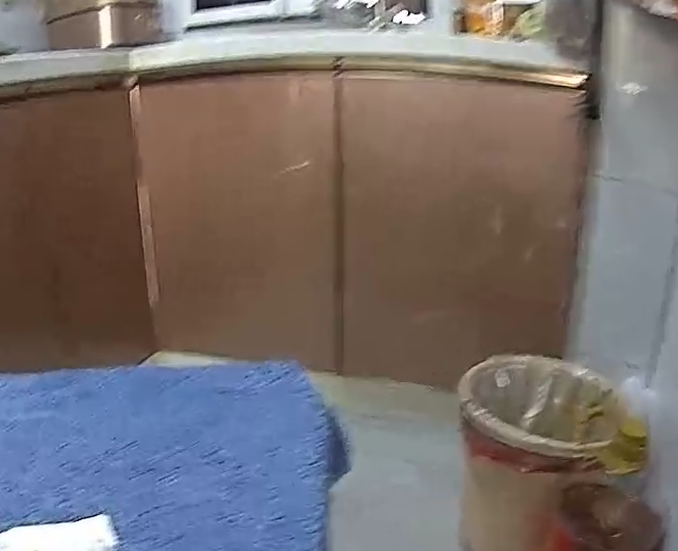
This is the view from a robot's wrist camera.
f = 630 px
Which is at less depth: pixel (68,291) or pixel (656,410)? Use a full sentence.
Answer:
Of the two, pixel (68,291) and pixel (656,410), the one nearest the camera is pixel (656,410).
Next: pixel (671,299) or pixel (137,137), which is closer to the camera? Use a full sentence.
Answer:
When pixel (671,299) and pixel (137,137) are compared by distance to the camera, the closer is pixel (671,299).
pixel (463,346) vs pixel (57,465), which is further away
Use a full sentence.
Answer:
Of pixel (463,346) and pixel (57,465), the one farther from the camera is pixel (463,346).
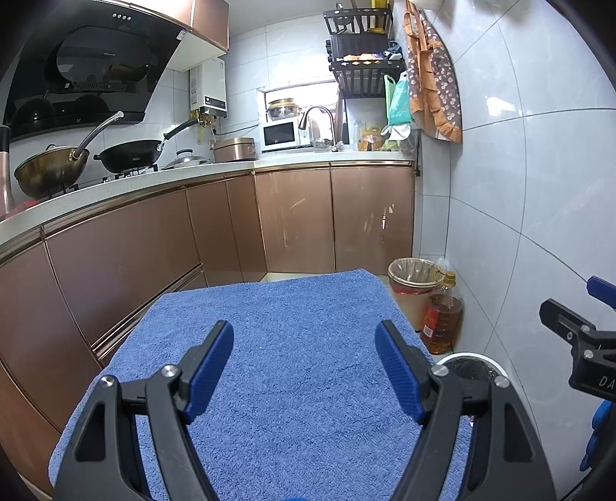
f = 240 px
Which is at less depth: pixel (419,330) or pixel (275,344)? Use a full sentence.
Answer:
Of the two, pixel (419,330) and pixel (275,344), the one nearest the camera is pixel (275,344).
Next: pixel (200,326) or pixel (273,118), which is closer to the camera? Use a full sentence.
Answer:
When pixel (200,326) and pixel (273,118) are compared by distance to the camera, the closer is pixel (200,326).
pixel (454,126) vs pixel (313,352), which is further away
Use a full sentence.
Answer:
Of pixel (454,126) and pixel (313,352), the one farther from the camera is pixel (454,126).
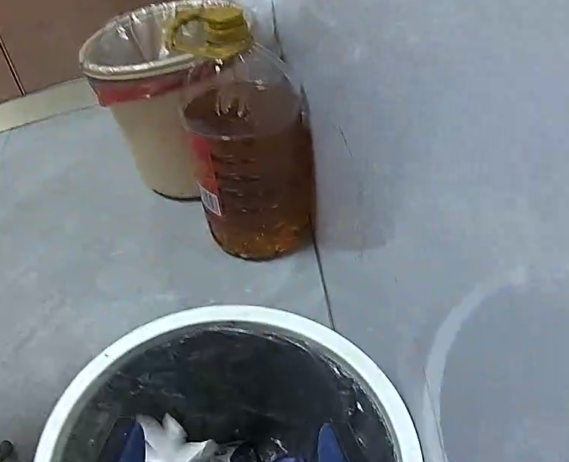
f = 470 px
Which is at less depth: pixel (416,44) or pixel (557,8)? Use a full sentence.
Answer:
Of the two, pixel (416,44) and pixel (557,8), the one nearest the camera is pixel (557,8).
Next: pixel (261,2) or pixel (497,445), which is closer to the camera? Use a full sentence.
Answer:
When pixel (261,2) and pixel (497,445) are compared by distance to the camera, the closer is pixel (497,445).
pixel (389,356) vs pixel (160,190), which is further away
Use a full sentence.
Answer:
Of pixel (389,356) and pixel (160,190), the one farther from the camera is pixel (160,190).
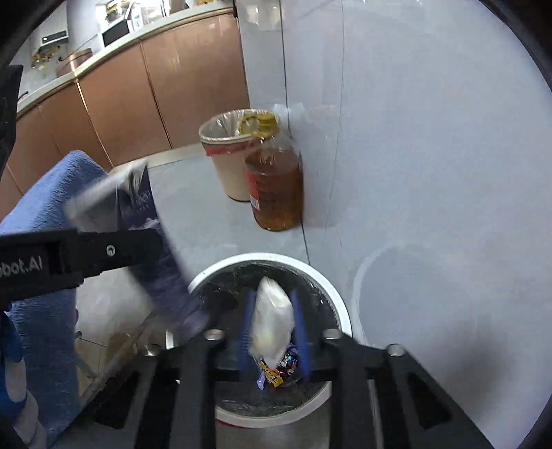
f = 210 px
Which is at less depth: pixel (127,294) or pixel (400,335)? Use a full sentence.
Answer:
Of the two, pixel (127,294) and pixel (400,335), the one nearest the camera is pixel (400,335).
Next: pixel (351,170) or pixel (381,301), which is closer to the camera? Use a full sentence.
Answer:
When pixel (351,170) and pixel (381,301) are compared by distance to the camera, the closer is pixel (381,301).
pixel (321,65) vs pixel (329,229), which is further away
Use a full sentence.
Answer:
Of pixel (321,65) and pixel (329,229), the one farther from the camera is pixel (329,229).
